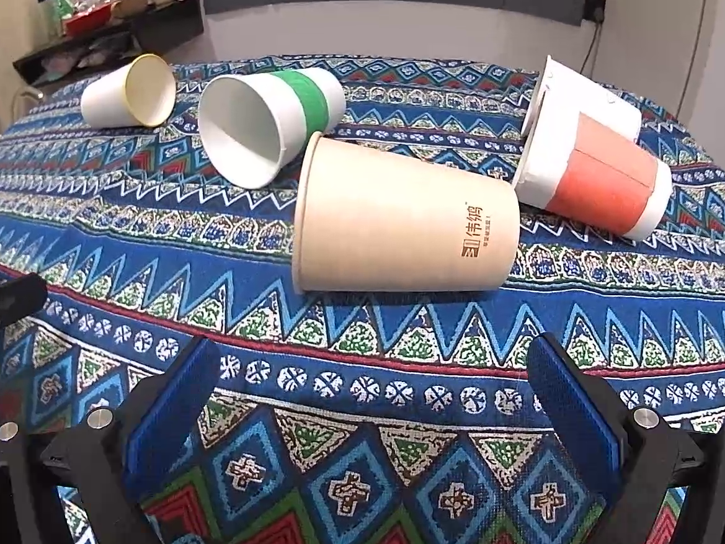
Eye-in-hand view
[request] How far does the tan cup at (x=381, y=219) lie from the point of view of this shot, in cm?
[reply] Around 13.9 cm
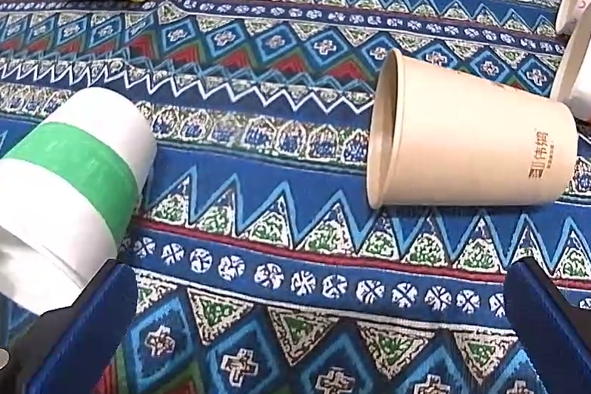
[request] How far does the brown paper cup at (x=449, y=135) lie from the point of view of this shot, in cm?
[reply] Around 17.1 cm
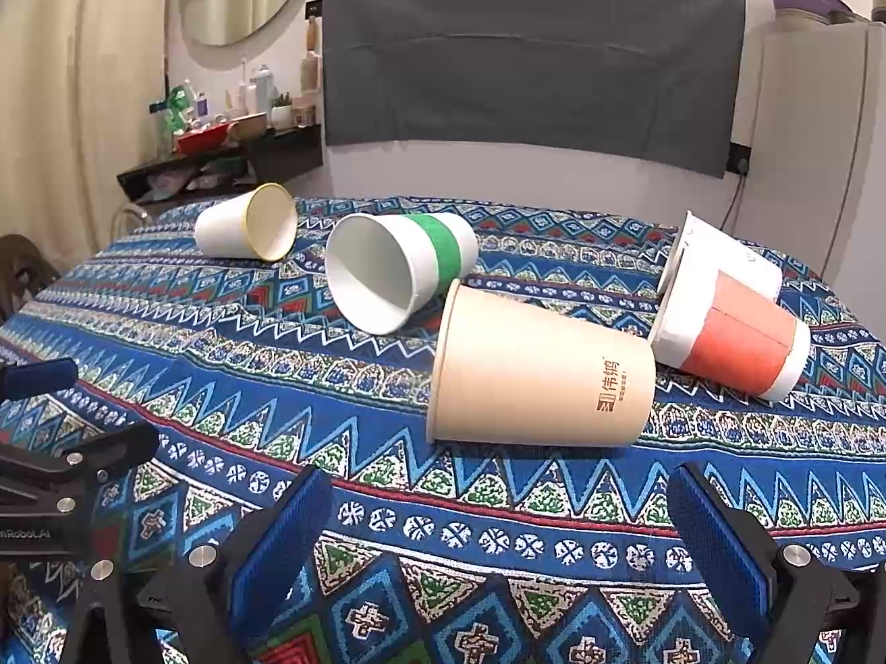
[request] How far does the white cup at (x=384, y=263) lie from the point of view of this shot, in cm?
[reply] Around 26.5 cm
